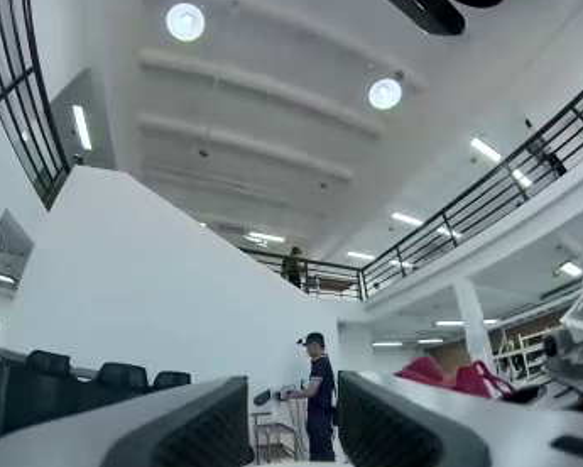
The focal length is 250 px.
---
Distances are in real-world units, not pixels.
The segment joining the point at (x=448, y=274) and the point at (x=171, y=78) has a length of 6.77 m.
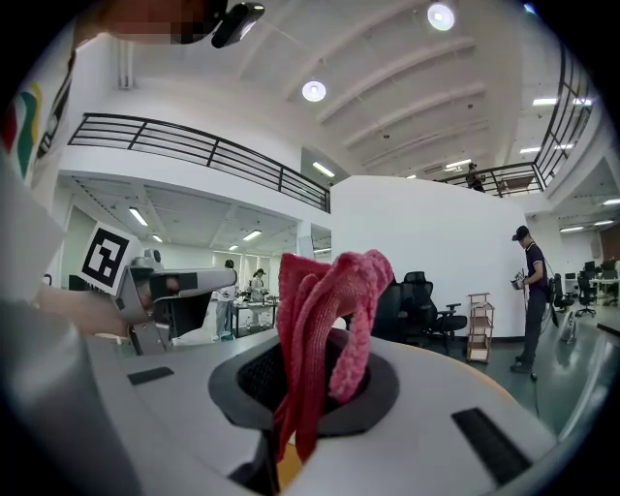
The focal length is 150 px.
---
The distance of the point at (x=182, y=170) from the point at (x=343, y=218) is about 3.63 m.
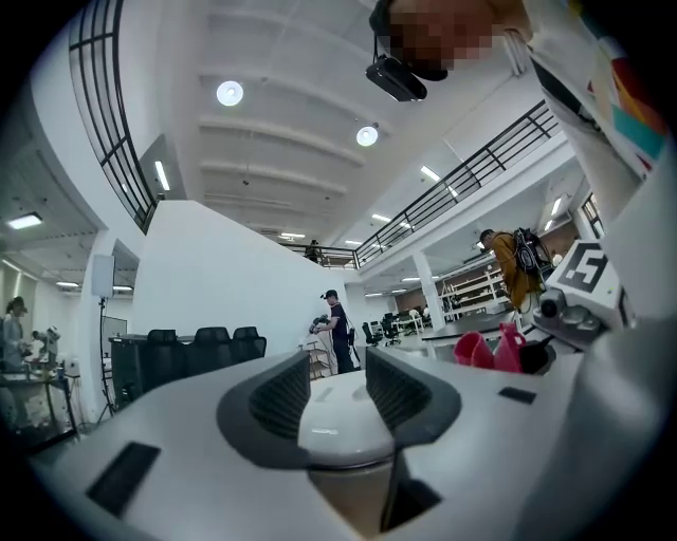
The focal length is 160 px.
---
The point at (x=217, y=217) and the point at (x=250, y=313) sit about 2.09 m from each other.
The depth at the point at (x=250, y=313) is 2.56 m.
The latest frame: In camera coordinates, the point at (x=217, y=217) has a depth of 2.76 m.
